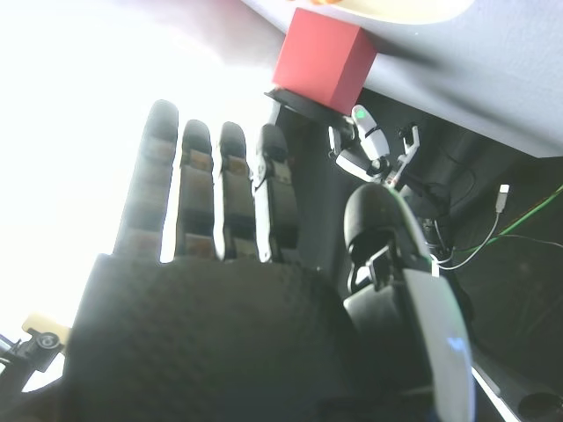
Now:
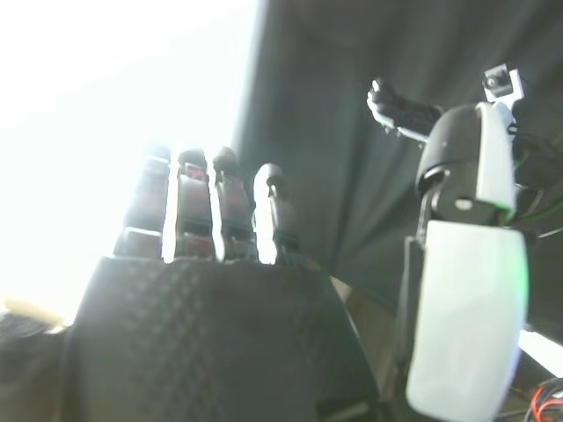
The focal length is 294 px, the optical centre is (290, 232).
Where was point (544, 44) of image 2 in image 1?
[476, 170]
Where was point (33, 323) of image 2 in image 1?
[48, 338]
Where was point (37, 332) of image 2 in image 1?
[48, 347]
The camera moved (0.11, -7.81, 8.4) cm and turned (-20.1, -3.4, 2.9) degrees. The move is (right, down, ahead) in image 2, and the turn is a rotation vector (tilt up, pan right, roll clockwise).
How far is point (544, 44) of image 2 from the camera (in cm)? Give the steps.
In image 1: (476, 170)
Lens distortion: too large to triangulate
Estimated depth: about 78.7 cm
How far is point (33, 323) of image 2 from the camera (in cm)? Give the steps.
In image 1: (48, 338)
Lens distortion: too large to triangulate
Estimated depth: about 28.0 cm
